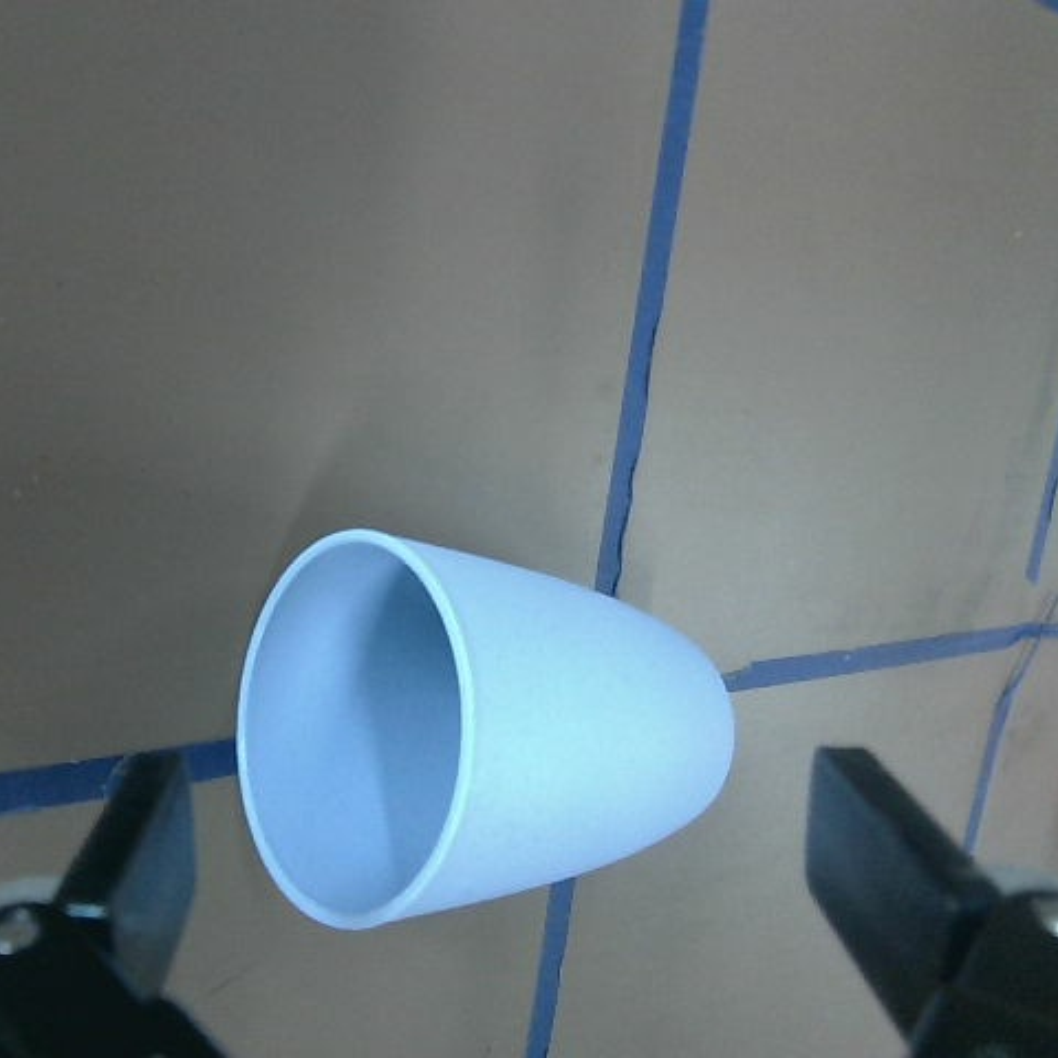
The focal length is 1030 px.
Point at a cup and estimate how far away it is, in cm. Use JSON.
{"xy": [472, 728], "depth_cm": 16.4}
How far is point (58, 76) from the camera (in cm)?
17.0
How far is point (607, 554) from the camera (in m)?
0.267
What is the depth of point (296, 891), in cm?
19.5
